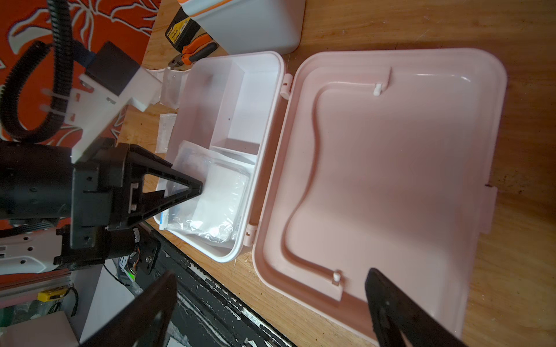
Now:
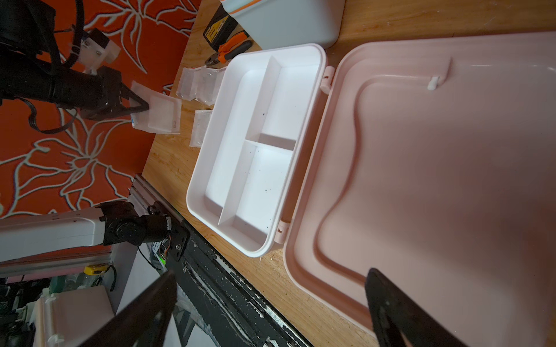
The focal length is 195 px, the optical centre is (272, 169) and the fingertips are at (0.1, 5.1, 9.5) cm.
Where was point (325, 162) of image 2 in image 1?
[288, 163]
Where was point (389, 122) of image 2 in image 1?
[343, 125]
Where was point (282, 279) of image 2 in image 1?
[257, 279]
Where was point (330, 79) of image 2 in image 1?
[289, 85]
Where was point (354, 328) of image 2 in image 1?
[324, 318]
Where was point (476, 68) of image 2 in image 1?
[411, 77]
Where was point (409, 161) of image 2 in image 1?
[362, 159]
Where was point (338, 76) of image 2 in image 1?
[296, 82]
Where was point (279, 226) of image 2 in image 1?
[247, 229]
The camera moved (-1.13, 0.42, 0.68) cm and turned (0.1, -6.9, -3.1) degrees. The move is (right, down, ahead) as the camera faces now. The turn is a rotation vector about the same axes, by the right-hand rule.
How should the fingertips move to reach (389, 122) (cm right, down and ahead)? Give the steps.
In image 1: (343, 125)
Lens distortion: small
With the camera's turn undone = (343, 125) rotated by (-0.1, 6.9, 3.1) degrees = (373, 128)
Disparity in x = 373 - 389 = -16 px
Pixels from centre = 373 - 272 = 101 px
Depth = (focal length · move right - pixels from centre · move ahead) / disparity = (195 · (-1.13) - 101 · 0.68) / (-16) = (-220.35 - 68.68) / (-16) = -289.03 / (-16) = 18.1 cm
Right of the camera ≈ 10.9 cm
Down from the camera ≈ -4.1 cm
From the fingertips = (right, down, depth) - fingertips = (10.9, -4.1, 18.1) - (0.1, 5.1, 9.5) = (10.8, -9.2, 8.6) cm
Between the fingers? no
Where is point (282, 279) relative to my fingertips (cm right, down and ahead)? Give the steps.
In image 1: (257, 279)
Lens distortion: small
With the camera's turn undone = (257, 279) rotated by (-0.1, 6.9, 3.1) degrees = (275, 279)
Disparity in x = 275 - 282 = -7 px, too small to triangulate
Depth ≈ 31.2 cm
Right of the camera ≈ 1.6 cm
Down from the camera ≈ 16.4 cm
From the fingertips = (right, down, depth) - fingertips = (1.6, 16.4, 31.2) - (0.1, 5.1, 9.5) = (1.5, 11.3, 21.7) cm
Between the fingers? no
